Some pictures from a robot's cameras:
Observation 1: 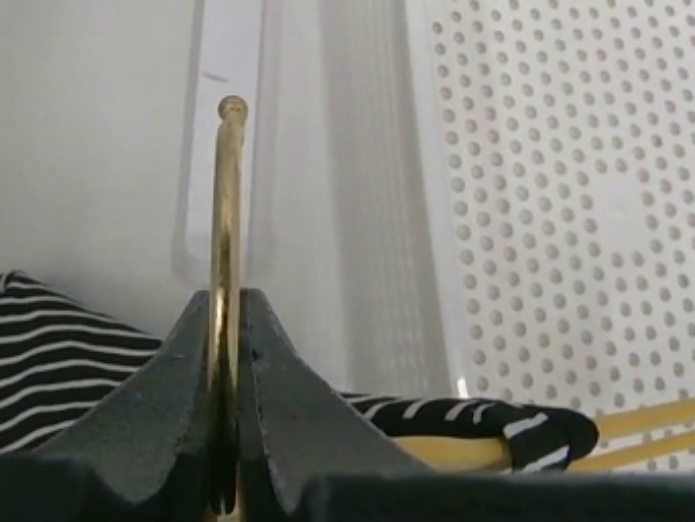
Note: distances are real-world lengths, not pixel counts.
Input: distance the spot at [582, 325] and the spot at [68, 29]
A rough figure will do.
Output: 12 inches
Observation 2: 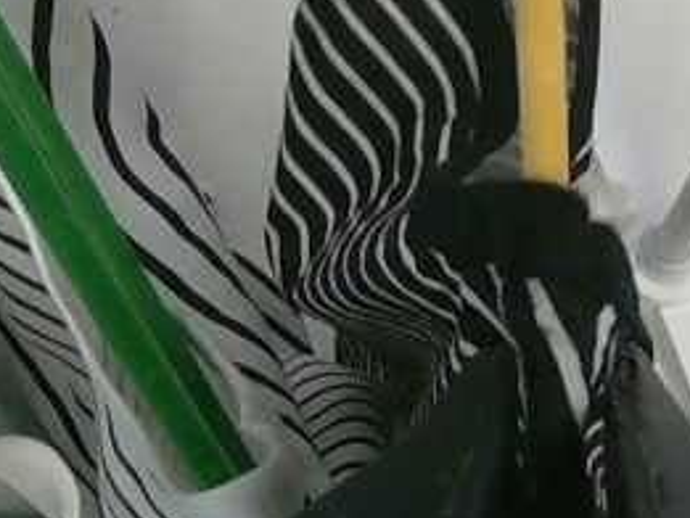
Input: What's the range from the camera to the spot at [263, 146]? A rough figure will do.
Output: 25 inches
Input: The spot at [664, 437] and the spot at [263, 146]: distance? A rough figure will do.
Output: 21 inches
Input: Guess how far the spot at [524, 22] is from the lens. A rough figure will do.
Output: 5 inches
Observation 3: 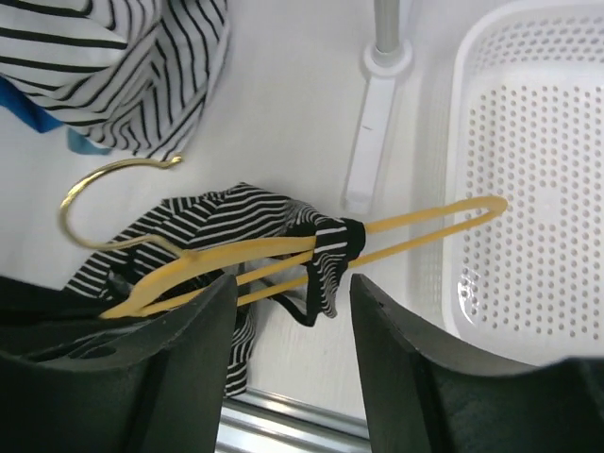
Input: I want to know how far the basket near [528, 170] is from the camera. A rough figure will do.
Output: 16 inches
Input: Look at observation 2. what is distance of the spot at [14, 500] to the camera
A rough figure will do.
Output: 12 inches
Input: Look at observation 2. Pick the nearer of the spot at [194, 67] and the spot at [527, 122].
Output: the spot at [527, 122]
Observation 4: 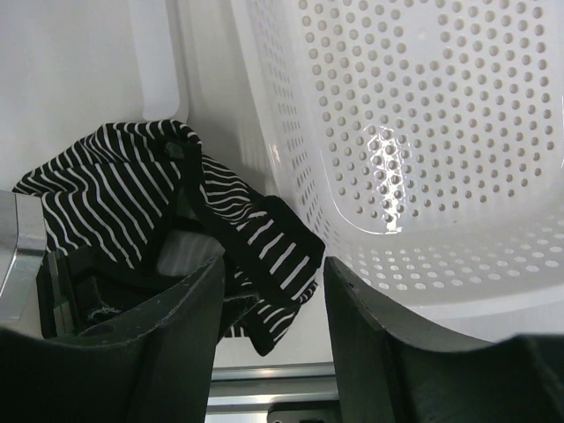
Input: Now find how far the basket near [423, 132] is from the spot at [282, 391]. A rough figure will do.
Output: 10 inches
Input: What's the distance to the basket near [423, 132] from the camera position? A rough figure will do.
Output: 11 inches
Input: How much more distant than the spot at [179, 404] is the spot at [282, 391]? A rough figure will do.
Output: 10 inches
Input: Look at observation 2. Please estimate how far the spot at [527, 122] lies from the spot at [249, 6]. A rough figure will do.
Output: 22 inches
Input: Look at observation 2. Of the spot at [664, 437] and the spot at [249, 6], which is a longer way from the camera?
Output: the spot at [249, 6]
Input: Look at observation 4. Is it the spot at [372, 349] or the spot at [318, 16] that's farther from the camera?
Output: the spot at [318, 16]
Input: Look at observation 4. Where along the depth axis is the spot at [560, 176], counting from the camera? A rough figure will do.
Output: 10 inches
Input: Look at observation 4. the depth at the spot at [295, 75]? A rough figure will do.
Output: 10 inches
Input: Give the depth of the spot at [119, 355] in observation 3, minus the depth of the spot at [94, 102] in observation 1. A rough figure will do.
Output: -12 inches
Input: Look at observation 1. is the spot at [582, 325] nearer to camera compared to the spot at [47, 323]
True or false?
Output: false
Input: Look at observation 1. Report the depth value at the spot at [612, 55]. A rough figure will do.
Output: 17 inches
